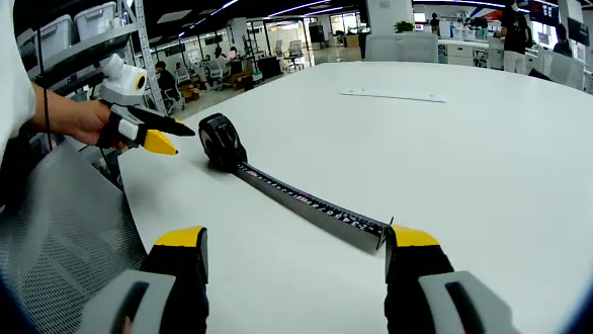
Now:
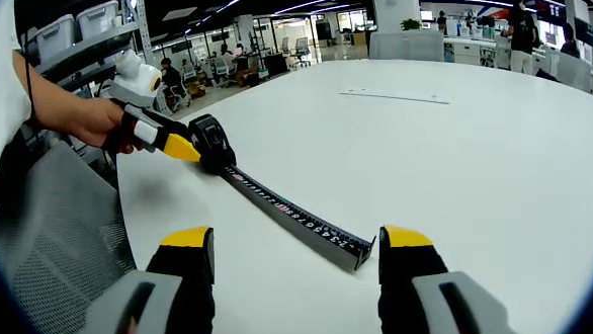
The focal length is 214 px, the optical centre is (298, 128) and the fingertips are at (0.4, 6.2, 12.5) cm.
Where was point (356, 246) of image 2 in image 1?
[376, 228]
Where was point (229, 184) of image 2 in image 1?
[242, 180]
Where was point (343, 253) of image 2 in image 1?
[365, 235]
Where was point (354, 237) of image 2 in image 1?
[373, 220]
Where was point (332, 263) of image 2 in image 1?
[353, 246]
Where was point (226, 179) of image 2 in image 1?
[238, 176]
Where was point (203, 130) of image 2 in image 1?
[216, 128]
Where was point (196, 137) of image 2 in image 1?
[208, 135]
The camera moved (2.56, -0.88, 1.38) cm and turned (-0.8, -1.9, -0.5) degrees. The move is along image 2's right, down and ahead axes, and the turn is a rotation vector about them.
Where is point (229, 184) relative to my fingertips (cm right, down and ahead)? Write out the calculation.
Match in image 1: (242, 180)
Lens distortion: too large to triangulate
Depth ~ 28.3 cm
Right of the camera ~ -9.7 cm
Down from the camera ~ 7.8 cm
Offset = (right, down, depth) - fingertips = (-9.7, 7.8, 28.3) - (0.4, 6.2, 12.5) = (-10.1, 1.6, 15.8) cm
Between the fingers? no
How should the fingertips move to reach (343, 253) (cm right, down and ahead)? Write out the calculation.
Match in image 1: (365, 235)
Lens distortion: too large to triangulate
Depth ~ 14.7 cm
Right of the camera ~ 3.6 cm
Down from the camera ~ 9.9 cm
Offset = (right, down, depth) - fingertips = (3.6, 9.9, 14.7) - (0.4, 6.2, 12.5) = (3.2, 3.7, 2.2) cm
Between the fingers? no
